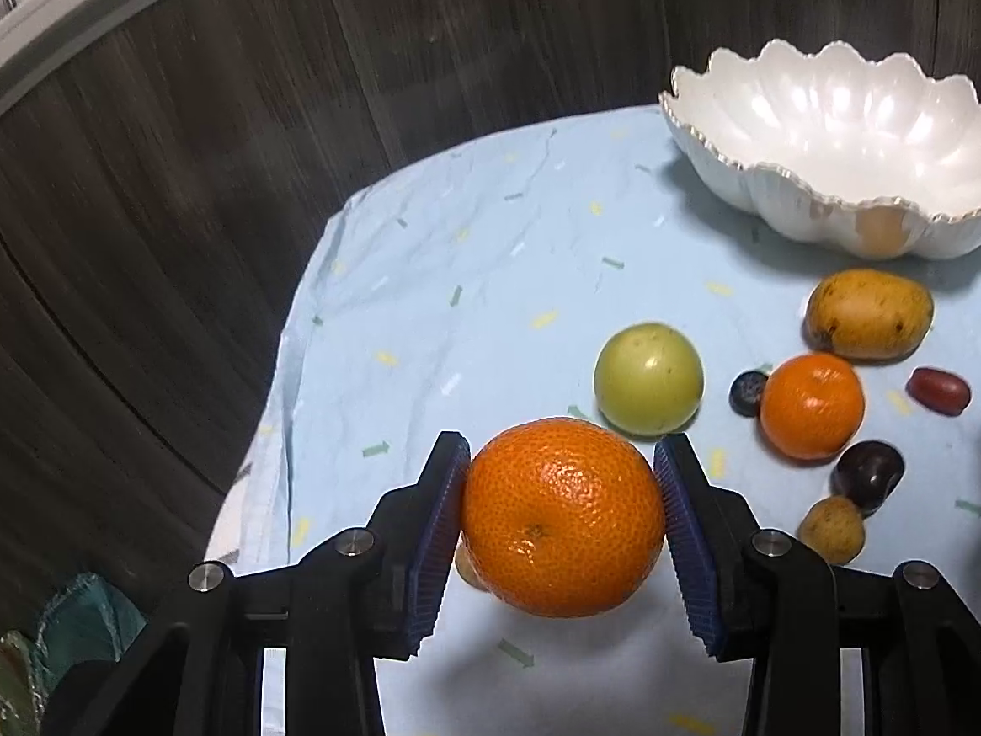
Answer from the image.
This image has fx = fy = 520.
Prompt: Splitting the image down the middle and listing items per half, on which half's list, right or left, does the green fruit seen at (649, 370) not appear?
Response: left

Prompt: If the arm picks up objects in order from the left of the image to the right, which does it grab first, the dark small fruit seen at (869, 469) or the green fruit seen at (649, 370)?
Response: the green fruit

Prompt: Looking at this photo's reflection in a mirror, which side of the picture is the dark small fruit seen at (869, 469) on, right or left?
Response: left

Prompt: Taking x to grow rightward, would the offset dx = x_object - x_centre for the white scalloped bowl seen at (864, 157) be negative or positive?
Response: positive

